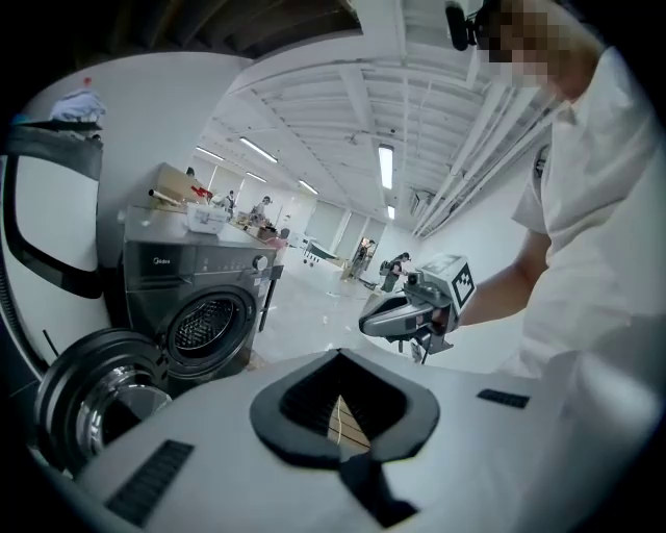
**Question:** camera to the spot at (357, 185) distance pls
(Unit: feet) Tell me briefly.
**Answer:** 12.9 ft.

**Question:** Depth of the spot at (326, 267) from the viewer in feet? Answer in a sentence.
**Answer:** Its depth is about 11.8 ft.

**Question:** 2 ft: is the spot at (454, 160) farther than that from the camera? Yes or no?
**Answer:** Yes

